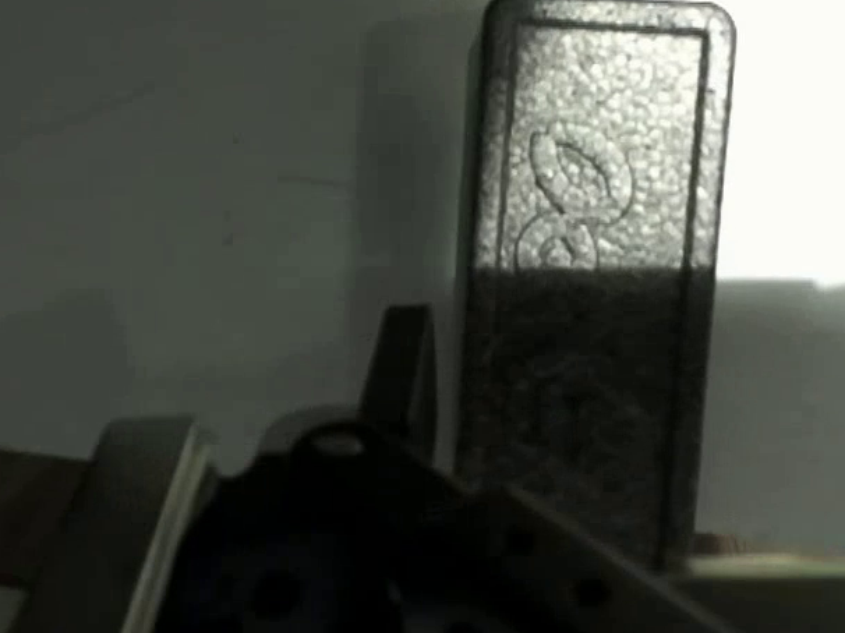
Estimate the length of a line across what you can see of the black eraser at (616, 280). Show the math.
True span ≈ 5.6 cm
Endpoints: (459, 267), (714, 289)
Apparent span = √((714 − 459)² + (289 − 267)²) = 256 px
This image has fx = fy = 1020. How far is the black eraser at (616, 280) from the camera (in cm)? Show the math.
Depth = focal length × true span / apparent span = 1020 × 5.6 / 256 = 22.3 cm
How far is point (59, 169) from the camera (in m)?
0.235
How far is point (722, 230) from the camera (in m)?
0.227
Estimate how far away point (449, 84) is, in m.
0.227
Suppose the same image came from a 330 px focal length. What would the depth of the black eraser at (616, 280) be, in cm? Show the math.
Depth = focal length × true span / apparent span = 330 × 5.6 / 256 = 7.2 cm
